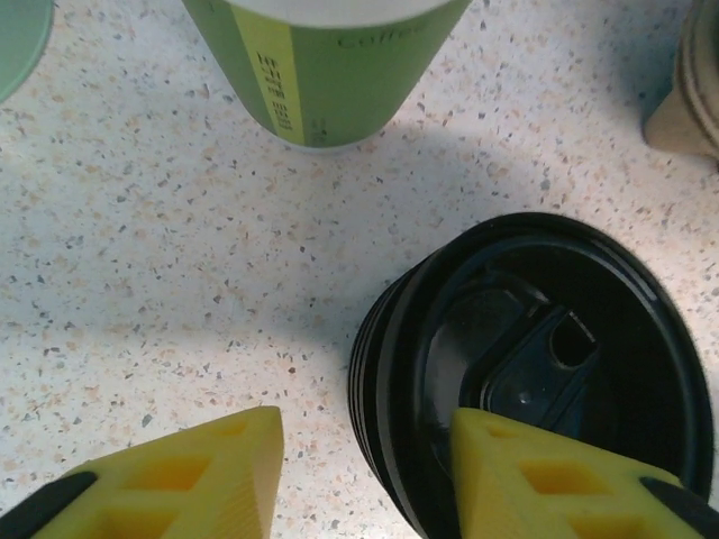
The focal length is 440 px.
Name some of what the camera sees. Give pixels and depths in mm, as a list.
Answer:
- top lid (562,359): 123 mm

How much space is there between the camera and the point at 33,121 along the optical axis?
0.536 feet

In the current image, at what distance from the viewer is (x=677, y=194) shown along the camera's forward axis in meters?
0.186

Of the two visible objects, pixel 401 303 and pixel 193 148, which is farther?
pixel 193 148

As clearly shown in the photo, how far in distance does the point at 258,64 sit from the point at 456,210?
100 mm

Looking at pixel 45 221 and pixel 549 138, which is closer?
pixel 45 221

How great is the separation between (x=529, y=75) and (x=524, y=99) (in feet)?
0.037

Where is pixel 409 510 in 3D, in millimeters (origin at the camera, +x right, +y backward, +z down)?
(10, -87, 49)

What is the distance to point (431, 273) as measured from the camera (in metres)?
0.097

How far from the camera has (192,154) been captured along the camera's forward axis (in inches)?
6.60

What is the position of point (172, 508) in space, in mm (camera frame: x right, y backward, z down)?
(-25, -57, 32)

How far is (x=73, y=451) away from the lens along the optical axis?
0.152 meters

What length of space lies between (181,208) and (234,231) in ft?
0.072

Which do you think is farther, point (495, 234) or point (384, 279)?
point (384, 279)

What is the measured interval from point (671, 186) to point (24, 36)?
10.42 inches

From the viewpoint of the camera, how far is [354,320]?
0.546ft

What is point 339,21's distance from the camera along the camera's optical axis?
77 millimetres

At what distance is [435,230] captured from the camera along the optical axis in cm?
17.4
